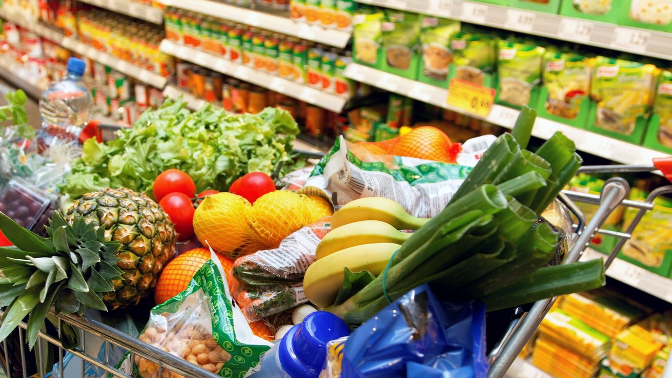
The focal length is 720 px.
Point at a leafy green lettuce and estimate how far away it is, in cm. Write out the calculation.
Location: (187, 150)
Edge pixels: (73, 167), (297, 131)
Apparent size = √((297 - 73)² + (167 - 131)²) = 227 px
Physical size ≈ 32.8 cm
Depth = focal length · physical size / apparent size = 720 · 32.8 / 227 = 104.0 cm
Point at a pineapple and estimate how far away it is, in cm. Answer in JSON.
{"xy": [74, 261], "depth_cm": 65.7}
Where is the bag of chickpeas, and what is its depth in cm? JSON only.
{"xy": [193, 343], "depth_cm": 65.7}
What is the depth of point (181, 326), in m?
0.68
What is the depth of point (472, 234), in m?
0.49
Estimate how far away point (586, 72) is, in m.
1.34
